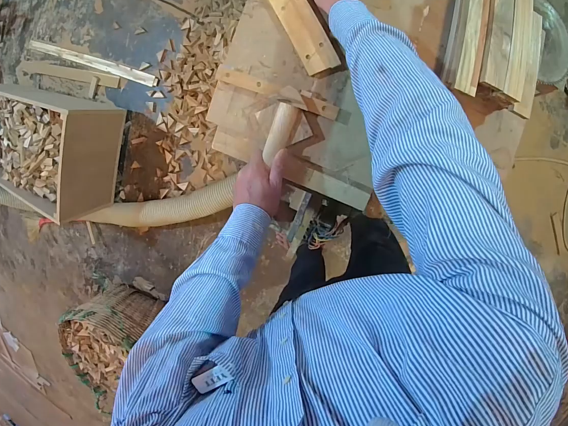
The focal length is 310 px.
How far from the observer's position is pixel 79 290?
197.8 centimetres

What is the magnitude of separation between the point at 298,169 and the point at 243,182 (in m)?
0.116

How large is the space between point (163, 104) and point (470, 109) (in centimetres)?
140.9

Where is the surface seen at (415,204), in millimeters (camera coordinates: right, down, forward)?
(128, -6, 284)

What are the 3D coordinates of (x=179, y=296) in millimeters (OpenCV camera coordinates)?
(-147, 122, 423)

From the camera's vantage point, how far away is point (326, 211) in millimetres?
862

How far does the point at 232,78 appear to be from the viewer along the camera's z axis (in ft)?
1.788

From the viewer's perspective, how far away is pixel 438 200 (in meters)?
0.275

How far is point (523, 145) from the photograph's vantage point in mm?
1175

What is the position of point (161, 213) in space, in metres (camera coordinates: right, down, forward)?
(-0.598, 0.010, 1.459)

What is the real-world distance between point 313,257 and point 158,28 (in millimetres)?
1425

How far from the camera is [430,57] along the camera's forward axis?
487 millimetres

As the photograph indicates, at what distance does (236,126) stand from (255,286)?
1189 millimetres

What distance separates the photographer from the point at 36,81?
1.610m

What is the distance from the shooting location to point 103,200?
4.851ft

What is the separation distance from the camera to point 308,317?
0.410 meters
